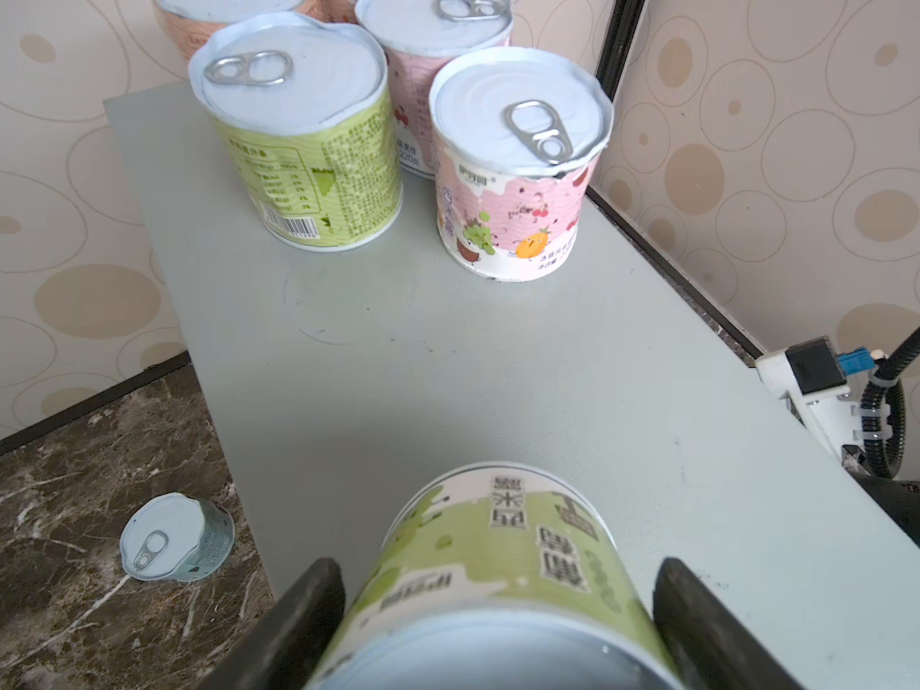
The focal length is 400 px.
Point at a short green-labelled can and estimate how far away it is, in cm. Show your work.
Pixel: (286, 75)
Edges: (236, 166), (387, 86)
Span in pixels = sqrt((387 - 236)^2 + (166 - 86)^2) = 171 px
Physical span ≈ 6.9 cm
Distance from the camera = focal length * physical span / span in pixels = 400 * 6.9 / 171 = 16.1 cm
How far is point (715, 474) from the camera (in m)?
0.162
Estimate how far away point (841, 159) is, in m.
0.474
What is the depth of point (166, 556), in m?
0.384
